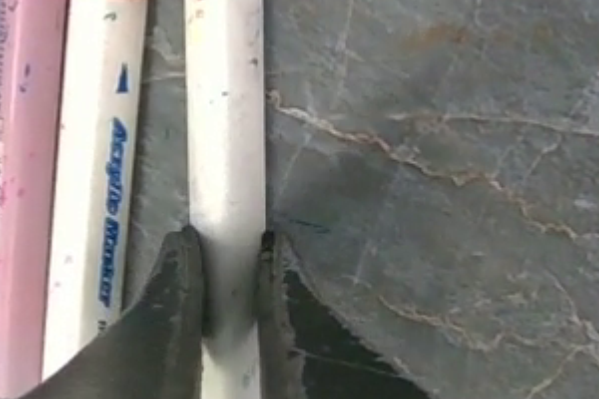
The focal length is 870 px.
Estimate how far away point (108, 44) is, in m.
0.137
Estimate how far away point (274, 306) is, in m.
0.109
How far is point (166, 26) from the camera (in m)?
0.146
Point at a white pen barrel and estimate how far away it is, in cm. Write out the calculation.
Position in the image: (104, 18)
Opposite edges: (55, 184), (131, 191)
Apparent size = √((131 - 55)² + (191 - 184)²) = 76 px
Real size ≈ 1.2 cm
Distance from the camera = focal length · real size / apparent size = 870 · 1.2 / 76 = 13.7 cm
